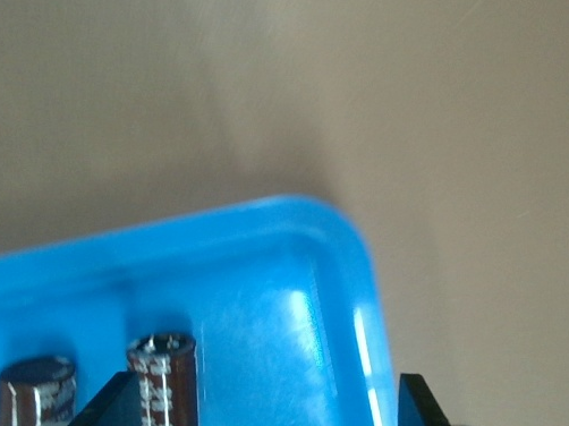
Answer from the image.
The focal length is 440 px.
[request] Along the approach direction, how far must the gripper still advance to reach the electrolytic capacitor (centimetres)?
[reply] 1.3
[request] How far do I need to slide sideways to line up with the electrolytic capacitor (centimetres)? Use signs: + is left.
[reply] 4.4
